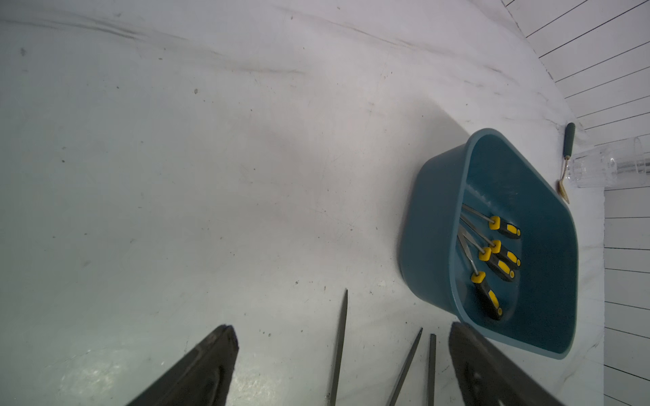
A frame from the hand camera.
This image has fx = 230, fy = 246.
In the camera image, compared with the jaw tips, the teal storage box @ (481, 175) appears higher.
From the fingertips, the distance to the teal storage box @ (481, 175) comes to 247 mm.
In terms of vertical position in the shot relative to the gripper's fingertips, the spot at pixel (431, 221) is further up.
